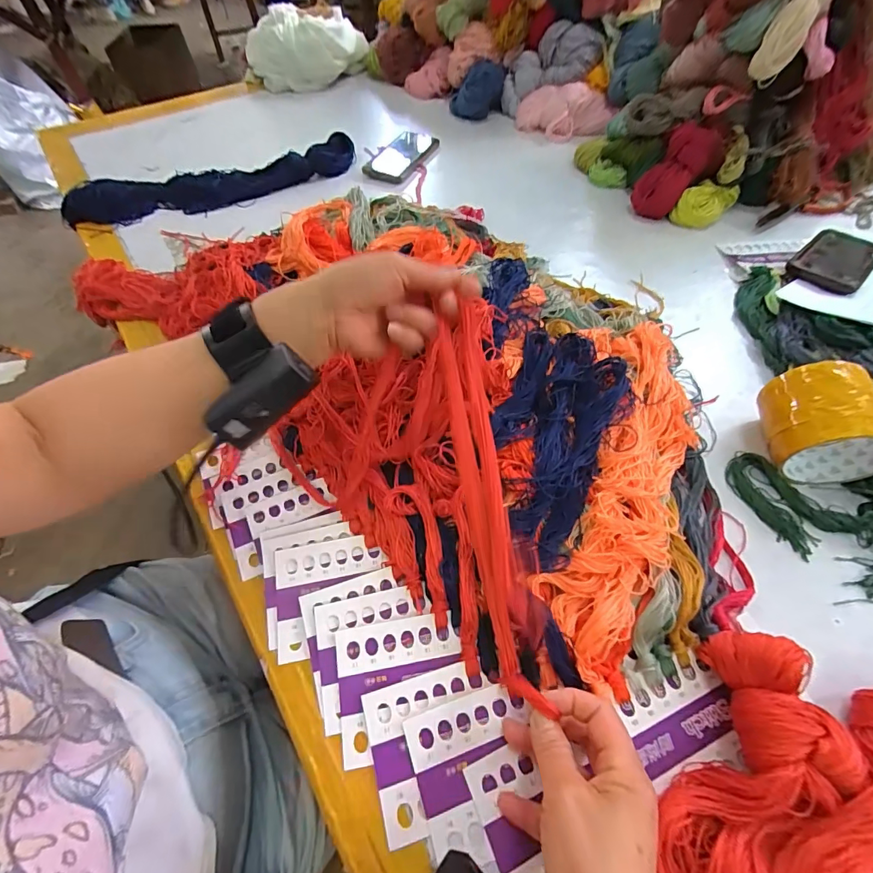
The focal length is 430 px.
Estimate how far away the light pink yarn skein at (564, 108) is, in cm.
76.9
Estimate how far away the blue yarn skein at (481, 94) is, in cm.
80.1
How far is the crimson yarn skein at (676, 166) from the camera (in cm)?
62.5
